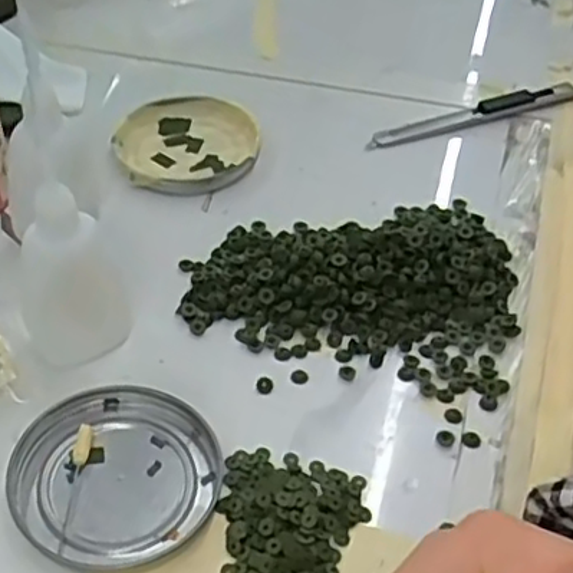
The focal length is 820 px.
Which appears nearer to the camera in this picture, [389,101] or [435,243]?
[435,243]

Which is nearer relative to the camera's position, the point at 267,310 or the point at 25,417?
the point at 25,417

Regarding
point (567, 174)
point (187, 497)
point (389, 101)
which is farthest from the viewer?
point (389, 101)

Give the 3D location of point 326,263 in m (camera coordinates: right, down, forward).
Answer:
(0.018, -0.010, 0.379)

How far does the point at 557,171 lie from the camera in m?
0.457

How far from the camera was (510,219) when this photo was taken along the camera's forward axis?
1.426 ft

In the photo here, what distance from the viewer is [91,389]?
330 millimetres

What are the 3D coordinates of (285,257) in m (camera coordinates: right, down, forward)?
(-0.001, -0.013, 0.384)

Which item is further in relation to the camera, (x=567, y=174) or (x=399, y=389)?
(x=567, y=174)

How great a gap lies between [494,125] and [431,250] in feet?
0.447

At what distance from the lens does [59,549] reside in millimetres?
286

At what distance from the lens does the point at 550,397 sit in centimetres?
34.6

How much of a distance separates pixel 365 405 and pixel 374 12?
2.583 ft

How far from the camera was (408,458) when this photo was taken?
1.066 ft

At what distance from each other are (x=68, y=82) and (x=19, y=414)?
253 millimetres

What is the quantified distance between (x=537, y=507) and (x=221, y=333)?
6.17 inches

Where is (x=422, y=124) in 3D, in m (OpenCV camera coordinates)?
(0.077, -0.092, 0.489)

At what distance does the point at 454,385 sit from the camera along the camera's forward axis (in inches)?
13.83

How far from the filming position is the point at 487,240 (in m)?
0.411

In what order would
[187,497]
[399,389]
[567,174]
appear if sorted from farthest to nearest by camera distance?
[567,174]
[399,389]
[187,497]

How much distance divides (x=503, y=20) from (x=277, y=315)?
34.3cm

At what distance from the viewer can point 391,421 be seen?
337 millimetres

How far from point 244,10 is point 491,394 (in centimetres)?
36.5
